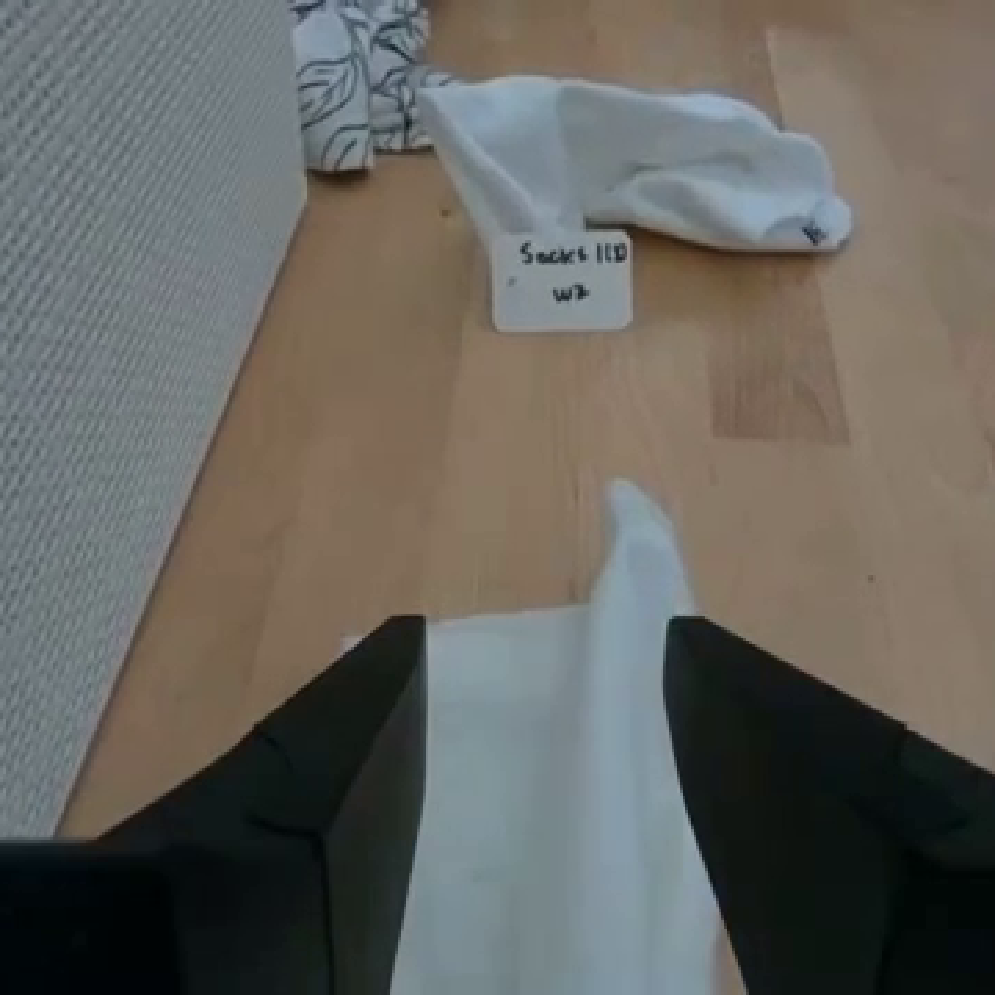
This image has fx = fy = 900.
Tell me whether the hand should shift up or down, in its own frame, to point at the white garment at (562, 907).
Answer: down
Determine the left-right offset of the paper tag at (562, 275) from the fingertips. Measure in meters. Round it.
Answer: 0.02 meters to the right
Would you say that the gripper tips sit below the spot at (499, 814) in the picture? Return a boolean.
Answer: false
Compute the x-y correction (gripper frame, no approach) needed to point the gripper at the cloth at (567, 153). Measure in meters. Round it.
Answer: 0.02 meters to the right, then 0.07 meters up
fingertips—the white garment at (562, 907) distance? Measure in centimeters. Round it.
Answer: ~10 centimeters
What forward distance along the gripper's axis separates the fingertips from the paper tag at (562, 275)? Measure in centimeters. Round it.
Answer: ~23 centimeters
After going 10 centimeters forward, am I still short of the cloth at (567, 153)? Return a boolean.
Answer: true
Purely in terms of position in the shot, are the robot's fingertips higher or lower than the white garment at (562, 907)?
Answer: higher
